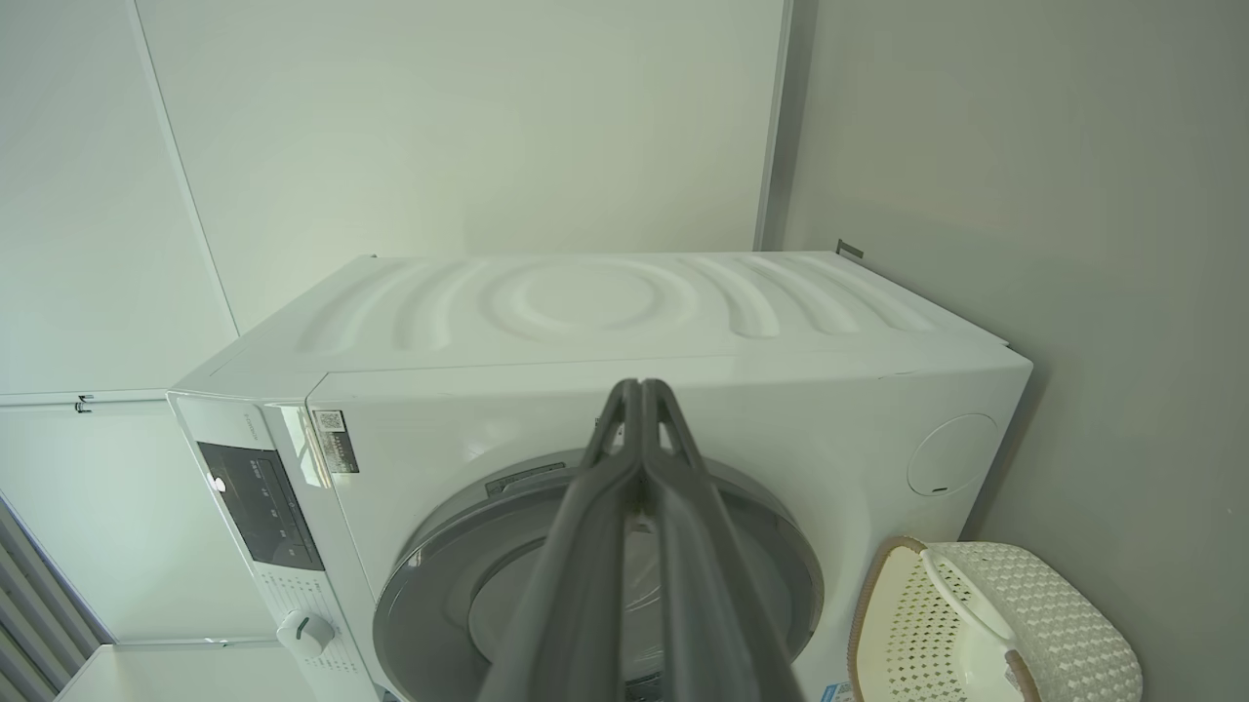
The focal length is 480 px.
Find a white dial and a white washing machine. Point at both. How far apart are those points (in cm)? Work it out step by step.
White dial: pixel (305, 632), depth ~ 54.8 cm
White washing machine: pixel (387, 417), depth ~ 43.4 cm
Difference in the image plane ~ 31.0 cm
Depth difference = 54.8 - 43.4 = 11.4 cm
Distance = sqrt(difference in the image plane**2 + depth difference**2) = sqrt(31.0**2 + 11.4**2) = 33.0 cm
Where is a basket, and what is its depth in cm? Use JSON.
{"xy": [1051, 651], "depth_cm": 39.2}
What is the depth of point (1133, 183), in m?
0.409
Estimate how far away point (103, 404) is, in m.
1.005
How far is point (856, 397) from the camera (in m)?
0.469
